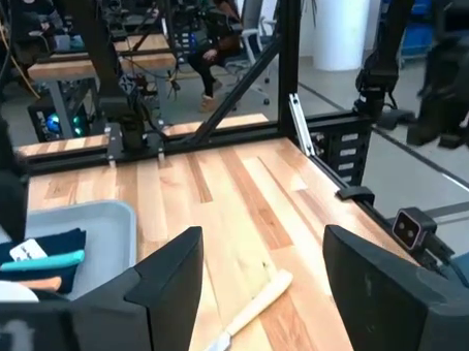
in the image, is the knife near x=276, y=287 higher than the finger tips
No.
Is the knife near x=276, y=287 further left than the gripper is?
no
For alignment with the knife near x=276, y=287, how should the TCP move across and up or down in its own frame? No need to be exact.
It's 2 in to the right and 8 in down in the gripper's frame.
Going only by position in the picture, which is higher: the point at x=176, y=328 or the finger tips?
In the picture, the finger tips appear higher than the point at x=176, y=328.
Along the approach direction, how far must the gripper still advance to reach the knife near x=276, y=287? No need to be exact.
The knife near x=276, y=287: 10 in.
